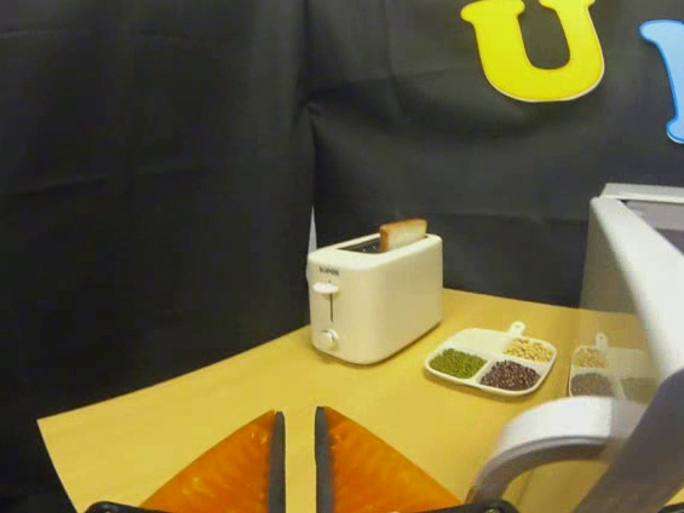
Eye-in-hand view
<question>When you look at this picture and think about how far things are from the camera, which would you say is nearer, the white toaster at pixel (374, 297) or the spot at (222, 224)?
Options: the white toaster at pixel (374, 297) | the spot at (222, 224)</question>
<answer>the white toaster at pixel (374, 297)</answer>
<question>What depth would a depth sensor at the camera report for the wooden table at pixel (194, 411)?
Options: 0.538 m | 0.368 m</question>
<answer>0.368 m</answer>
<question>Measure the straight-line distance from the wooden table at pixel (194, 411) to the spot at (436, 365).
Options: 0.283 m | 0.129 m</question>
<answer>0.283 m</answer>
